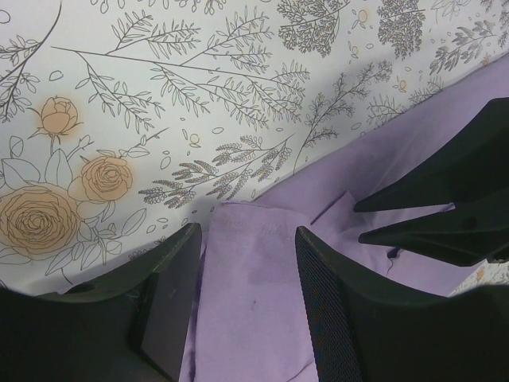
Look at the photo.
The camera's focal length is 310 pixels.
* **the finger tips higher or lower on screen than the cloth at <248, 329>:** higher
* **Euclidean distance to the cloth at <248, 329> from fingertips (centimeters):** 12
